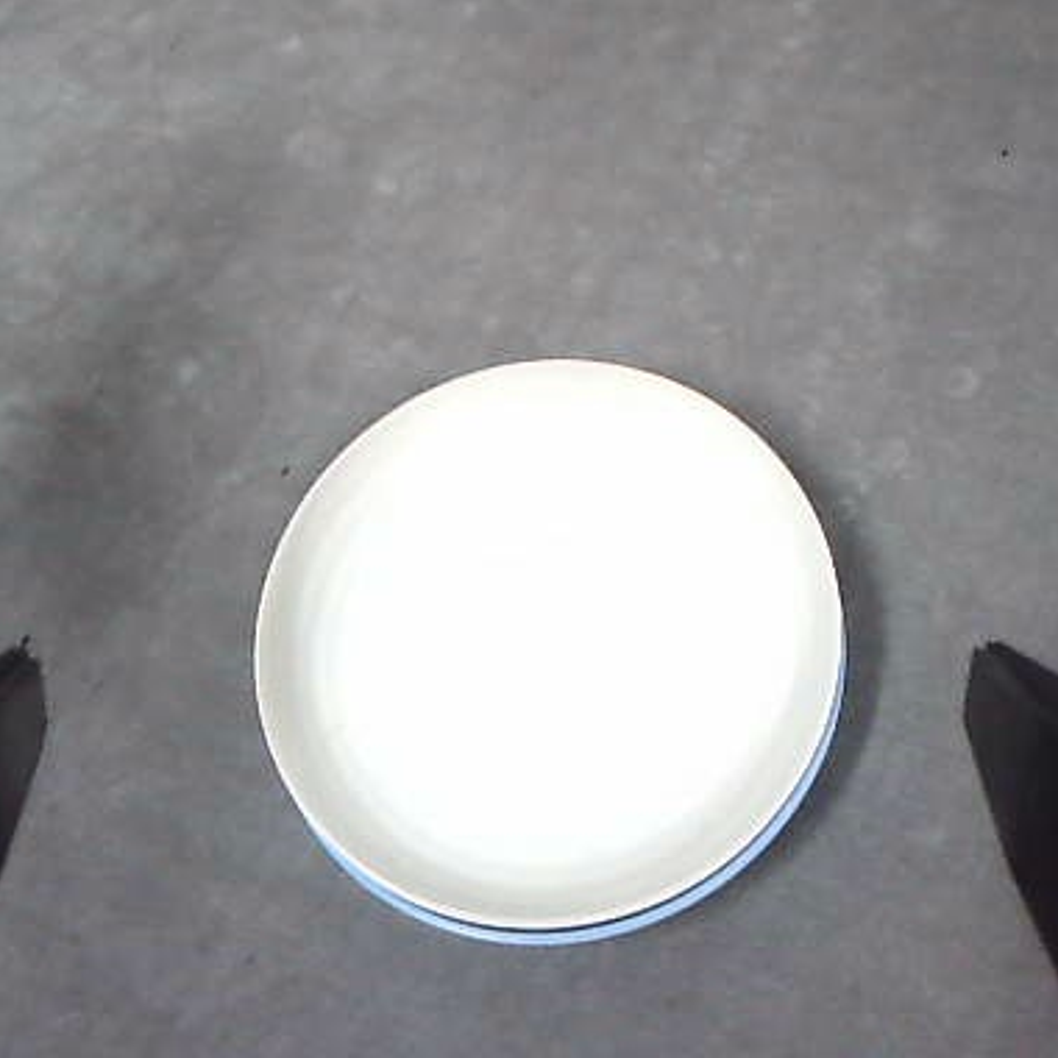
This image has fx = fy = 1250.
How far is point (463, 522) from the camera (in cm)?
48.4
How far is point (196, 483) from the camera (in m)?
0.532
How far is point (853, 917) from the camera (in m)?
0.387
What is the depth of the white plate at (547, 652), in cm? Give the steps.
Real span: about 20.6 cm
Edges: (257, 647), (842, 647)
Apparent span = 842 - 257 = 585 px
Depth = focal length * real span / apparent span = 1250 * 20.6 / 585 = 44.0 cm
